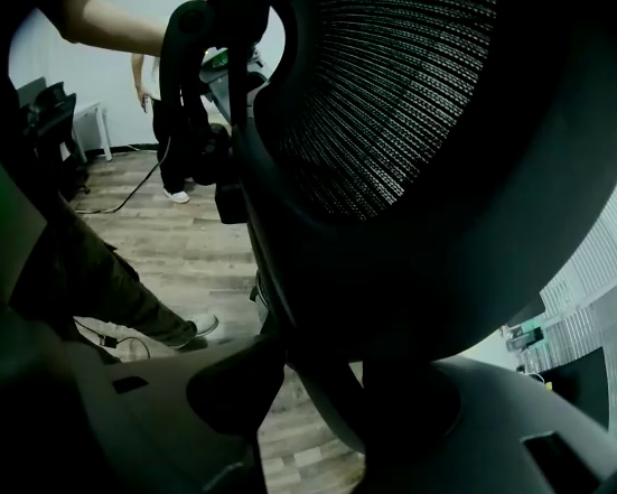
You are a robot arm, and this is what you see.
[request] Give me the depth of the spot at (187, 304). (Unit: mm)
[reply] 896 mm.
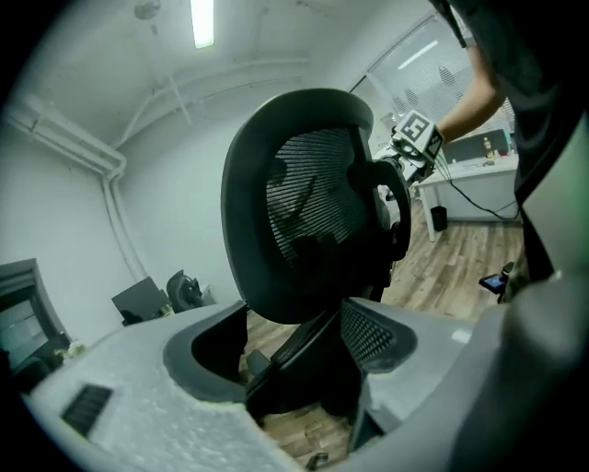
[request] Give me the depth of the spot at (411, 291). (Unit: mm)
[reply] 981 mm.
